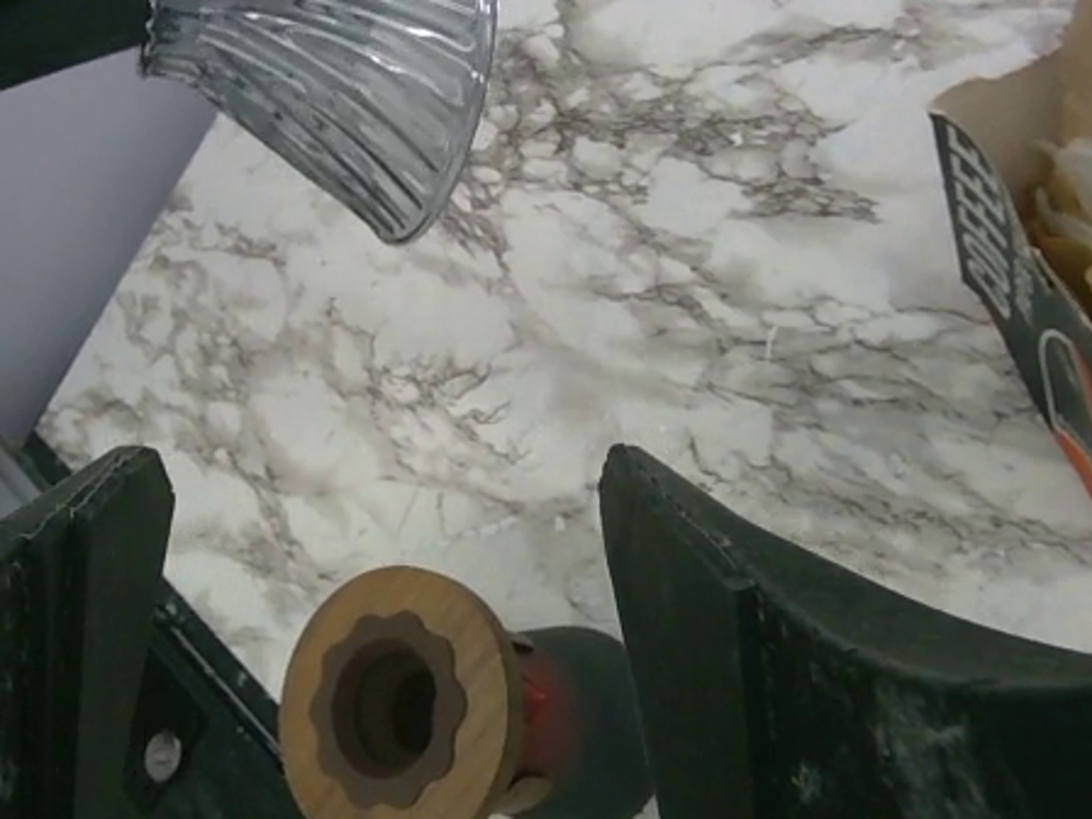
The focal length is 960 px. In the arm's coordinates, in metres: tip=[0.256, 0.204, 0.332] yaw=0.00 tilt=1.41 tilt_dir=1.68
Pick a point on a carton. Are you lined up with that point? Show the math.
Carton: at (1068, 313)
Going straight down, the gripper lands at: (864, 705)
Gap right in the image: about 0.105 m
Gap up in the image: about 0.087 m
Image right, in the arm's axes = (cos(yaw), sin(yaw)) = (cos(0.00), sin(0.00)) = (1.000, 0.000)
Image up, in the arm's axes = (-sin(yaw), cos(yaw)) = (0.000, 1.000)
Move = gap right * image right + gap up * image up = 0.105 * (1.000, 0.000) + 0.087 * (0.000, 1.000) = (0.105, 0.087) m
Target = tip + move = (0.256, 0.204) + (0.105, 0.087) = (0.361, 0.291) m
Distance to move = sqrt(0.105^2 + 0.087^2) = 0.136 m
Lined up (within 0.02 m)? 0.136 >= 0.02, so no
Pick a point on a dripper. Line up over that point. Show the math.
Dripper: at (349, 45)
Going straight down, the gripper lands at: (864, 705)
Gap right in the image: about -0.038 m
Gap up in the image: about 0.144 m
Image right, in the arm's axes = (cos(yaw), sin(yaw)) = (cos(0.00), sin(0.00)) = (1.000, 0.000)
Image up, in the arm's axes = (-sin(yaw), cos(yaw)) = (0.000, 1.000)
Move = gap right * image right + gap up * image up = -0.038 * (1.000, 0.000) + 0.144 * (0.000, 1.000) = (-0.038, 0.144) m
Target = tip + move = (0.256, 0.204) + (-0.038, 0.144) = (0.218, 0.348) m
Distance to move = sqrt((-0.038)^2 + 0.144^2) = 0.149 m
Already lined up (within 0.02 m)? 0.149 >= 0.02, so no
